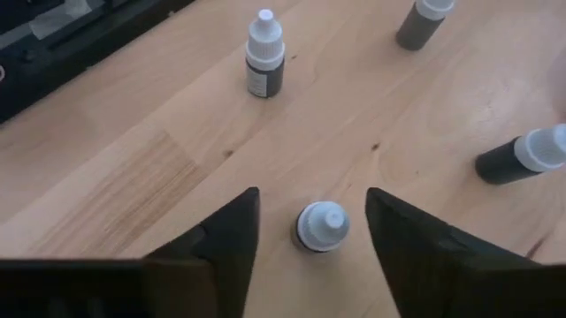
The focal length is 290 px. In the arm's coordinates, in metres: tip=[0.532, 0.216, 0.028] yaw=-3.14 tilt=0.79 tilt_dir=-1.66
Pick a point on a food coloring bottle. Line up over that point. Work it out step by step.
Food coloring bottle: at (321, 227)
Going straight down, the gripper lands at: (309, 207)
Gap right in the picture ~ 0.002 m
Gap up in the picture ~ -0.009 m
Picture right, in the arm's axes = (cos(yaw), sin(yaw)) = (cos(-3.14), sin(-3.14)) = (-1.000, -0.002)
Picture up, in the arm's axes = (-sin(yaw), cos(yaw)) = (0.002, -1.000)
Move = gap right * picture right + gap up * picture up = 0.002 * (-1.000, -0.002) + (-0.009) * (0.002, -1.000) = (-0.002, 0.009) m
Target = tip + move = (0.532, 0.216) + (-0.002, 0.009) = (0.530, 0.225) m
Distance to move = sqrt((-0.002)**2 + 0.009**2) = 0.009 m
Lined up before the move (within 0.02 m)? 0.009 < 0.02, so yes
